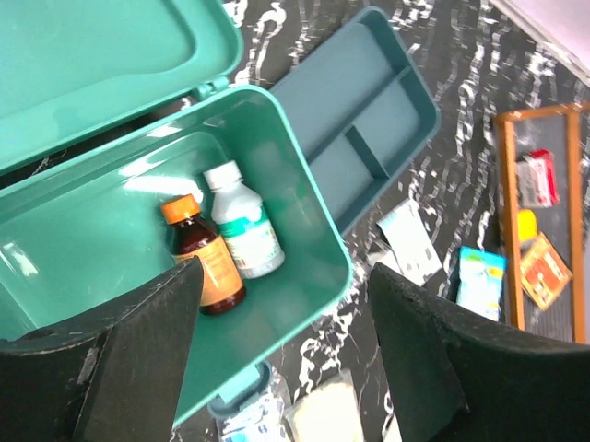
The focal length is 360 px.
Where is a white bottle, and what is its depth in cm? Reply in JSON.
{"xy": [238, 212], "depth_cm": 29.8}
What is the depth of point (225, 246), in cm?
30.4
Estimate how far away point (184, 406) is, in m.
0.214
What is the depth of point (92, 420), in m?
0.070
